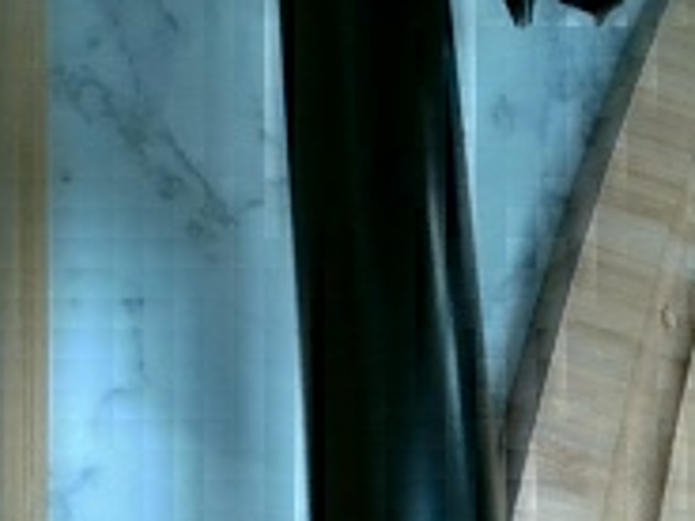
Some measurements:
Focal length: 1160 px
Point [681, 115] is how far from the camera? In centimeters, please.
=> Approx. 21.2 centimeters.
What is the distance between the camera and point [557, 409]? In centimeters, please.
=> Approx. 19.2 centimeters.
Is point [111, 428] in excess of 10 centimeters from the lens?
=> Yes.
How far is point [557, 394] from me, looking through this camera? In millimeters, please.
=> Approx. 193 millimeters.
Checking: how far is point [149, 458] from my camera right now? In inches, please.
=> Approx. 7.8 inches.
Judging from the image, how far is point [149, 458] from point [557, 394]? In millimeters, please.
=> Approx. 69 millimeters.
